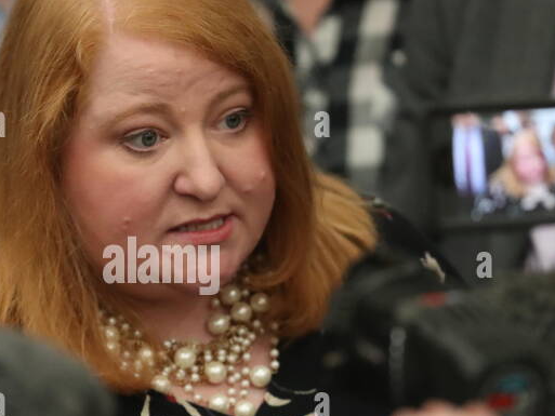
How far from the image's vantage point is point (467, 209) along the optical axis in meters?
1.55

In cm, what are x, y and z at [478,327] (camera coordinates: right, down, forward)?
(14, 8, 124)

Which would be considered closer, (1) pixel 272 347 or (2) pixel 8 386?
(2) pixel 8 386

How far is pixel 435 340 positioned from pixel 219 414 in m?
0.83

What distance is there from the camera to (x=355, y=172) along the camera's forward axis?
2.74 metres

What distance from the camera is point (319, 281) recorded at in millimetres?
2167

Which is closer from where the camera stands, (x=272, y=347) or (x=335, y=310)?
(x=335, y=310)

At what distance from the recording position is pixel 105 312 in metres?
2.12

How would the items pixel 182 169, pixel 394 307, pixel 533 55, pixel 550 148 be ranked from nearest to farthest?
pixel 394 307 → pixel 550 148 → pixel 182 169 → pixel 533 55

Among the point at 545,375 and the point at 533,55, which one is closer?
the point at 545,375

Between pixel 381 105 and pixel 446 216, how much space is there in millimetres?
1164

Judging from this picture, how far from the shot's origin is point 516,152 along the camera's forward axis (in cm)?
155

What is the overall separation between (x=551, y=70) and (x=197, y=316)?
0.63 metres

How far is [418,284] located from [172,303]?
0.80 meters

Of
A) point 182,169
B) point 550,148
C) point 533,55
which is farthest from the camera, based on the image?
point 533,55

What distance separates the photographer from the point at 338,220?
2.30 meters

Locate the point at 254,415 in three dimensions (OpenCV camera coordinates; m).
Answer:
(-0.03, 0.24, 2.04)

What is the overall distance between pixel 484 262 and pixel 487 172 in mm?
799

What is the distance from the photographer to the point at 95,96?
207 cm

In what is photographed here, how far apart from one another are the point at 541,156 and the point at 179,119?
600 mm

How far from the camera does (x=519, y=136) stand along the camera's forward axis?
1552 millimetres

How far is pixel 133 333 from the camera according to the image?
6.90ft

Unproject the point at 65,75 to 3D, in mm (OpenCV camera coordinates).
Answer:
(-250, -157, 2086)
